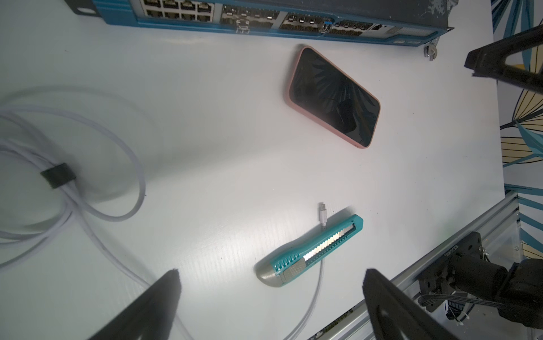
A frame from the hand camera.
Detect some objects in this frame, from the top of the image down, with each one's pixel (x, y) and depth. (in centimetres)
- blue network switch: [411, 23]; 25.6 cm
- smartphone with pink case: [316, 88]; 24.1 cm
- white cable: [323, 221]; 25.8 cm
- teal utility knife: [284, 268]; 22.7 cm

